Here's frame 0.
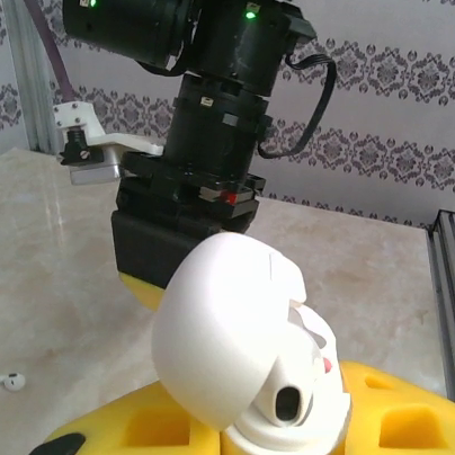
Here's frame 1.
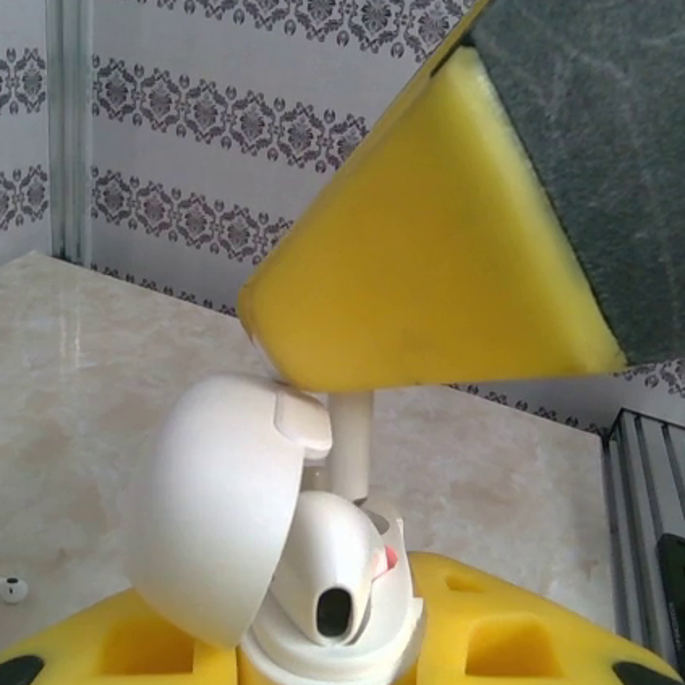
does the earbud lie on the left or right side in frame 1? left
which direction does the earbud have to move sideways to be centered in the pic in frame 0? right
